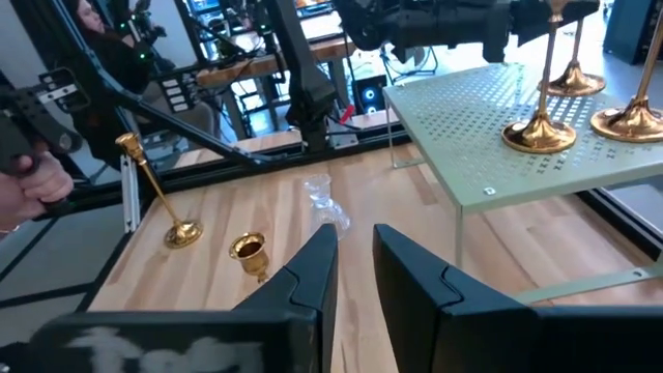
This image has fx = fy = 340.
Prompt: The short gold candlestick at (632, 124): left or right of the hand?
Response: Right.

Prompt: Along the viewing direction, how far away is the short gold candlestick at (632, 124), in mm?
Response: 314 mm.

